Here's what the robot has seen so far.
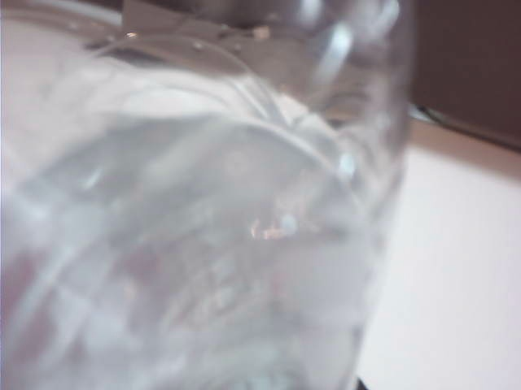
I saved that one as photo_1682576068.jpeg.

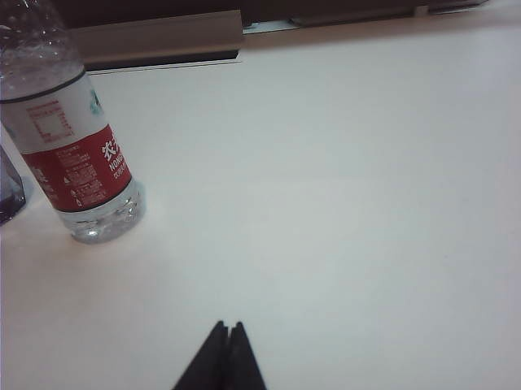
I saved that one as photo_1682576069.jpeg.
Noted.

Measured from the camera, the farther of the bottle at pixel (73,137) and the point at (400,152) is the point at (400,152).
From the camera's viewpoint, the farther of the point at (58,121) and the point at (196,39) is the point at (196,39).
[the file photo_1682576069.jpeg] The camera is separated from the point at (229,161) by 38.0 cm.
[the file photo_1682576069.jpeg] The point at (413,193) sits 30.5 cm from the camera.
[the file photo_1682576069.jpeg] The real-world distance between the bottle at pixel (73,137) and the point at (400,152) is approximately 27.7 cm.
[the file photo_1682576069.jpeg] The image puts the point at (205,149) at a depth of 40.4 cm.
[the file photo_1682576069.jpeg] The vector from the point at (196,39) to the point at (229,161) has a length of 43.0 cm.
